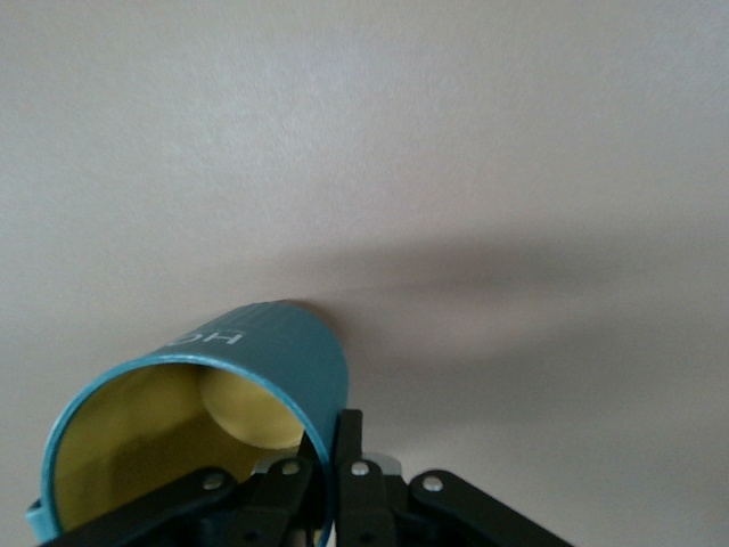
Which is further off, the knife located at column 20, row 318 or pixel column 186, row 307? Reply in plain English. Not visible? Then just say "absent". absent
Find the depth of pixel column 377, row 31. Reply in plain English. Pixel column 377, row 31 sits about 20.7 cm away.
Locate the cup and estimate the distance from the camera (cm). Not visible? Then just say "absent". column 205, row 406, 20.5 cm
